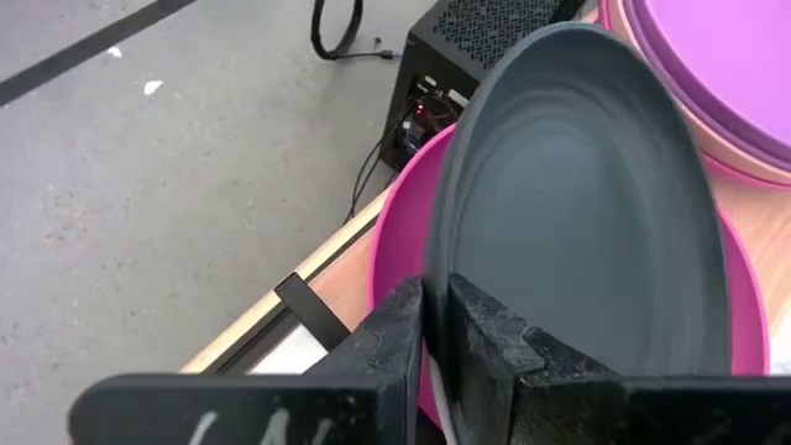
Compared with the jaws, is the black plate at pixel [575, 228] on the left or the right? Right
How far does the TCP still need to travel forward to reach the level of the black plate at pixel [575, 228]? 2.3 in
